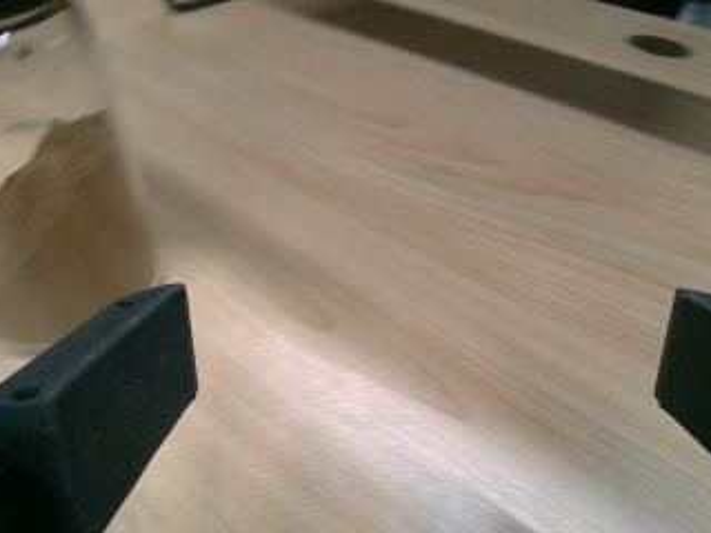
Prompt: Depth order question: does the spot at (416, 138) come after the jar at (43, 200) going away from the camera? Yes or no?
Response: Yes.

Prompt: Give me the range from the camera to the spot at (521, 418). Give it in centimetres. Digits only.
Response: 13.6

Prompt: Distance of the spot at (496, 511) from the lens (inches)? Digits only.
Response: 4.6

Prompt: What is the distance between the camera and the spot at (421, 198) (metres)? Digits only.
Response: 0.211

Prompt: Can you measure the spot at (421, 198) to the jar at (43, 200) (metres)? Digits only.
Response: 0.138

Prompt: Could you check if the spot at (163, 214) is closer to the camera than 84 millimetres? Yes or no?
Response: No.

